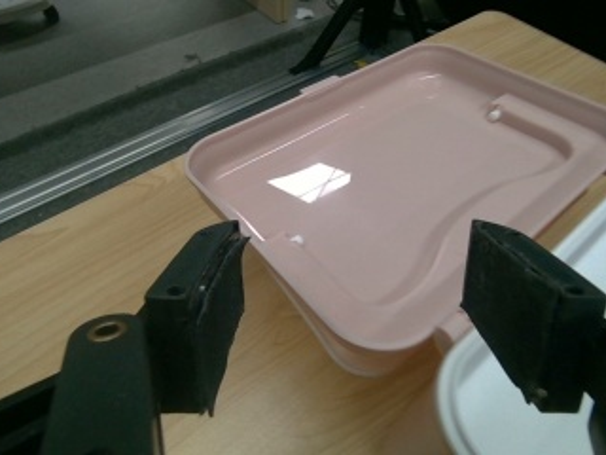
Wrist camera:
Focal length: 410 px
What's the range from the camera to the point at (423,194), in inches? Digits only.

9.1

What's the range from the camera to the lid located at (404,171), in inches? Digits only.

9.6

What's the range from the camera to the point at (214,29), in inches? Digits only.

61.3

